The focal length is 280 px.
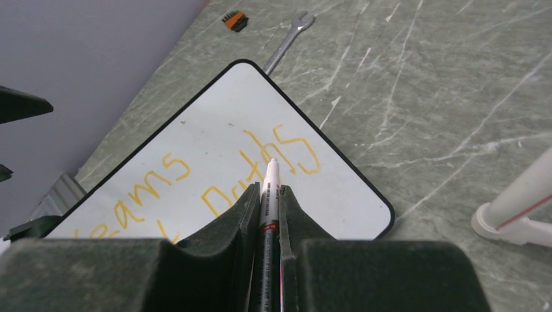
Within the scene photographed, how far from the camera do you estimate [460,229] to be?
0.348 metres

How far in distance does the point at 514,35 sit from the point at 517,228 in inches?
11.86

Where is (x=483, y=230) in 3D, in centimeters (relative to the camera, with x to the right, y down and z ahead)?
(22.2, 8.3, 30.6)

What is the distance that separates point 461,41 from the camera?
0.447 meters

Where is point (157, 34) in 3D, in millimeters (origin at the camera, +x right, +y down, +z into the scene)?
(-328, -317, 741)

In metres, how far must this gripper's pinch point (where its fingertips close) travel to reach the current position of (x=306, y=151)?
0.223

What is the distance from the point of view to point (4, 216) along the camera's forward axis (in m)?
0.644

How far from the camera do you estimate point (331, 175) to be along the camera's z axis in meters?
0.365

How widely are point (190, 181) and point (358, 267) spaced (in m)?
0.356

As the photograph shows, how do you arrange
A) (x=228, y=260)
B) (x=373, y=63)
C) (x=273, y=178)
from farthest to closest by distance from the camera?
(x=373, y=63), (x=273, y=178), (x=228, y=260)

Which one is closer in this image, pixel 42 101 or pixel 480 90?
pixel 42 101

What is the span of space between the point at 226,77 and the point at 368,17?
13.03 inches

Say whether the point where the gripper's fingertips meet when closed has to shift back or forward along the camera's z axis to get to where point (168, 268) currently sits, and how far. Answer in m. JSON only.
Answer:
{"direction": "back", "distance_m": 0.111}

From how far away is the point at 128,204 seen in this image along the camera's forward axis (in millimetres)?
362

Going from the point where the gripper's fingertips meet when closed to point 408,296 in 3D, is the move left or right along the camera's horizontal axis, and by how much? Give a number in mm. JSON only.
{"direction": "right", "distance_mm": 19}

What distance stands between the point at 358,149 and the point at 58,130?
68.0 cm

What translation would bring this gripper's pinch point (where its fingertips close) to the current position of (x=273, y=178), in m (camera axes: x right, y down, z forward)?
(0.002, -0.006, 0.000)

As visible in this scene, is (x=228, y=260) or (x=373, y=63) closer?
(x=228, y=260)

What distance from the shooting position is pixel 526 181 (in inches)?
7.45

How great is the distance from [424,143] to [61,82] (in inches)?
29.28

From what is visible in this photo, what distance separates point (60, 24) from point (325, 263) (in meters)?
0.777

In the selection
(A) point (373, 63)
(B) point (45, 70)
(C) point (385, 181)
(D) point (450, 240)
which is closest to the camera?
(D) point (450, 240)

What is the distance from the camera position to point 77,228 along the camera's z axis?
360 mm

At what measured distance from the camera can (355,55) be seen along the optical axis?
20.25 inches

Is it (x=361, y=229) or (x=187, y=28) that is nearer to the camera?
(x=361, y=229)

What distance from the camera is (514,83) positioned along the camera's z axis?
15.41 inches

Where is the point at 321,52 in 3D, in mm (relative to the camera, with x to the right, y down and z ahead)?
(79, -197, 546)
